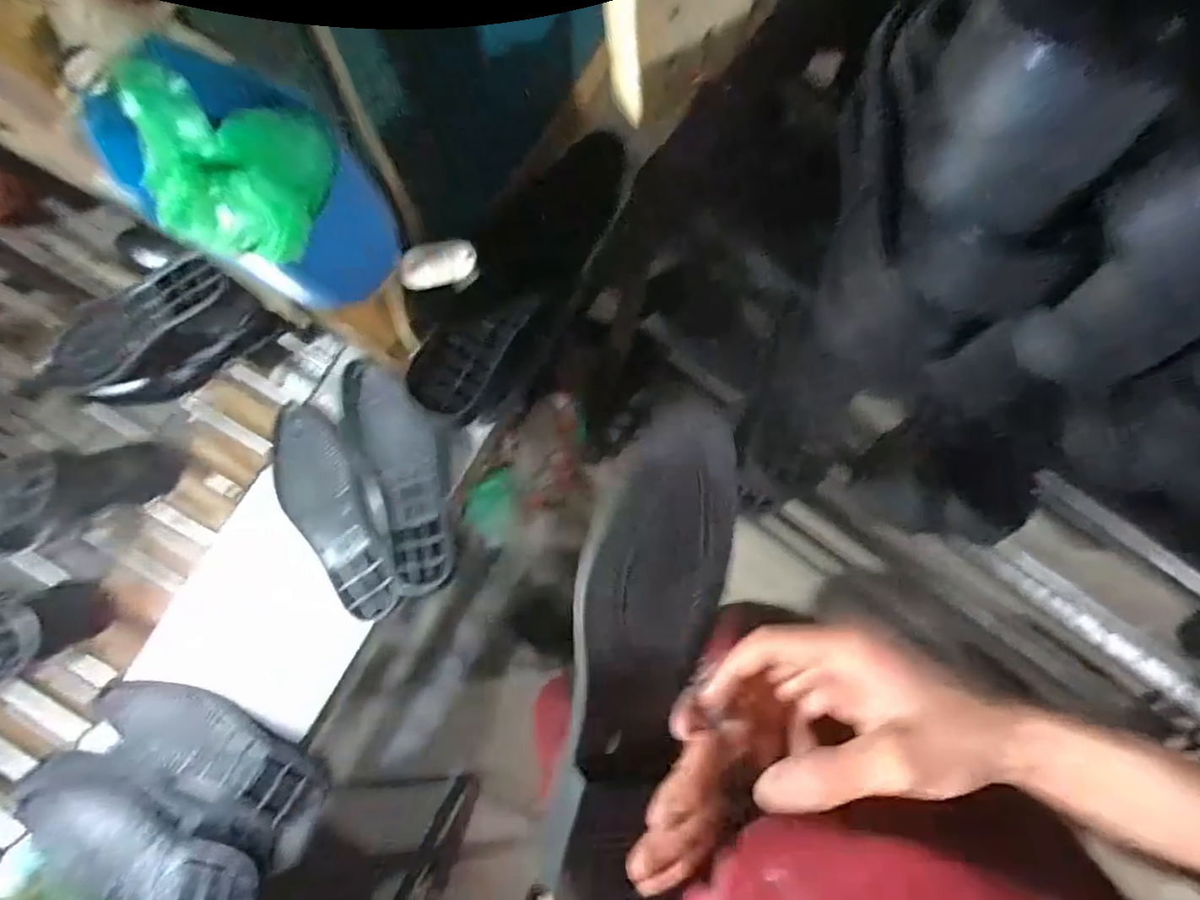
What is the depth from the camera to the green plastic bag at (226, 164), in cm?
26.1
